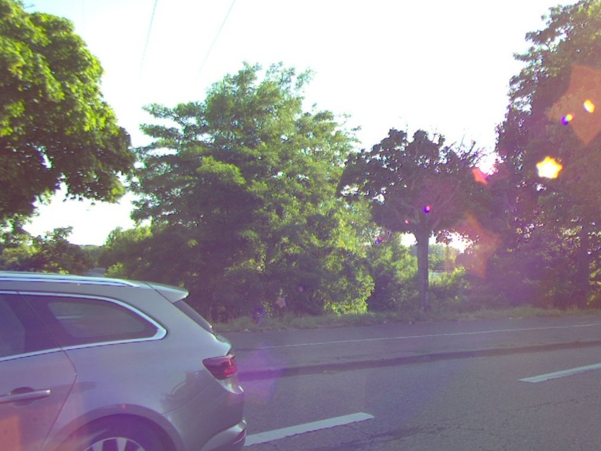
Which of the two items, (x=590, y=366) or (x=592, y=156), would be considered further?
(x=592, y=156)

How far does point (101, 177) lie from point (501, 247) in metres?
24.8

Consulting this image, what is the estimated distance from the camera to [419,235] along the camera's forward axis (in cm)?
1459

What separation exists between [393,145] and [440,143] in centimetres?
137

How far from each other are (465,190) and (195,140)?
677 inches

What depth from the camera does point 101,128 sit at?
9776 mm

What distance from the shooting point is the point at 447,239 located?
1465cm

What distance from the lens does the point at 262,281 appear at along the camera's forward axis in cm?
2585

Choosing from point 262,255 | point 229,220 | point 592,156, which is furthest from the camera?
point 262,255

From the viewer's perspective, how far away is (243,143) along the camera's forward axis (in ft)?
93.0

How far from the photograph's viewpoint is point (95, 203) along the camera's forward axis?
11528 millimetres

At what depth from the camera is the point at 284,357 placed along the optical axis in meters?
8.57

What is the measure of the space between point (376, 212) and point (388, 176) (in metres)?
1.22

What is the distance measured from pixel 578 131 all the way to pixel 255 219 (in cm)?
1336

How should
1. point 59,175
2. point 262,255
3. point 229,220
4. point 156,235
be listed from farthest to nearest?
point 262,255 > point 229,220 > point 156,235 > point 59,175

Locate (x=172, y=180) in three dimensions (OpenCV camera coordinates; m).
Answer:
(-5.35, -1.79, 25.17)

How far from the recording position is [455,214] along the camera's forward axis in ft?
48.1

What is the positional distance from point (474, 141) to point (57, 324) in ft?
41.0

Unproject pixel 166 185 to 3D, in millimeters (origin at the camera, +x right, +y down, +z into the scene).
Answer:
(-5908, -1660, 26627)

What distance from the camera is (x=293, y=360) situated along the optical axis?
8.42m

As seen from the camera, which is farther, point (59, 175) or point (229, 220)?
point (229, 220)

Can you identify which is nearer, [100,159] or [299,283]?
[100,159]

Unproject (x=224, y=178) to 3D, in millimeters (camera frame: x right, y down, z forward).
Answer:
(-3126, -1834, 24843)
